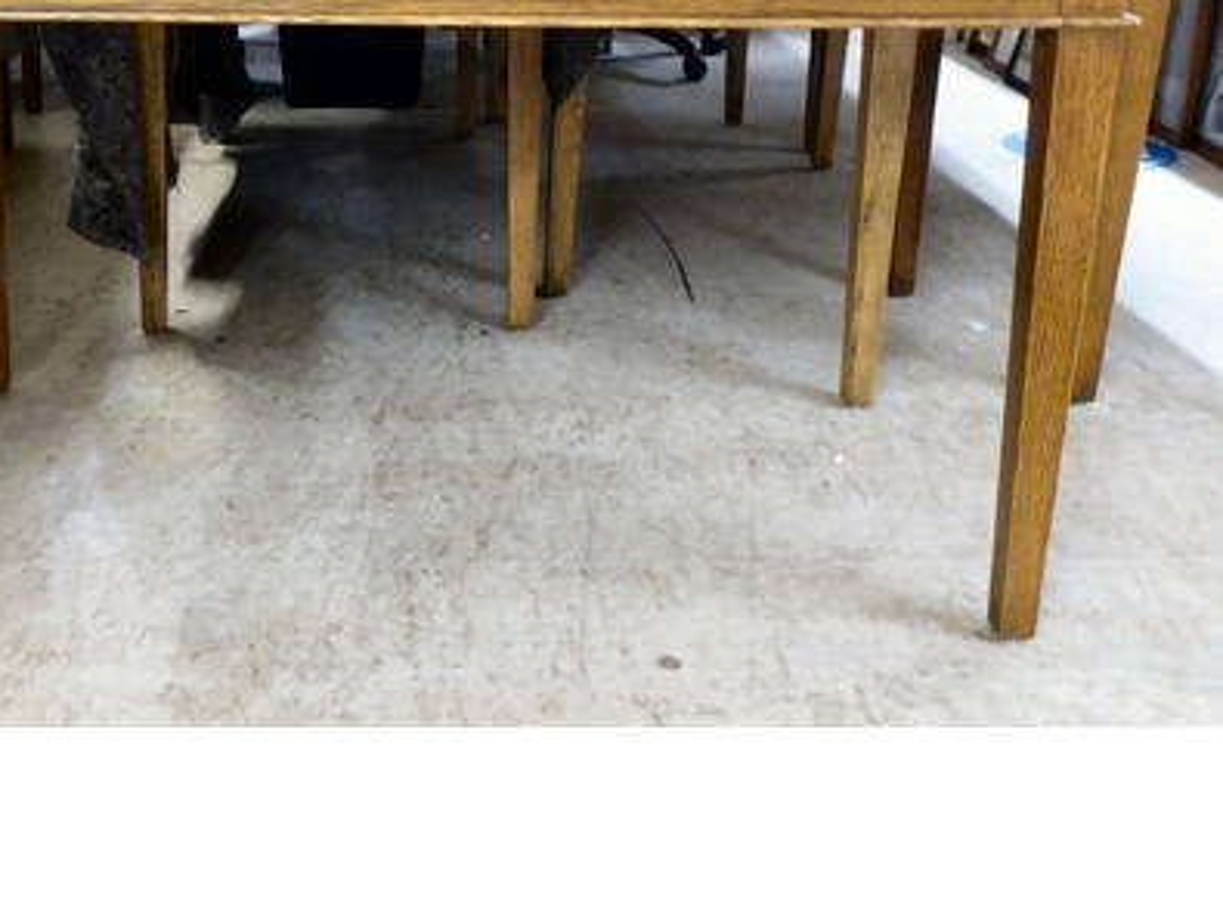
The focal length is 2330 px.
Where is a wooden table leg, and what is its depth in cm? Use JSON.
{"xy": [1051, 301], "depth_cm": 232.7}
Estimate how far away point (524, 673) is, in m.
2.339
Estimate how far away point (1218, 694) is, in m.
2.310
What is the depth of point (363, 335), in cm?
319.0
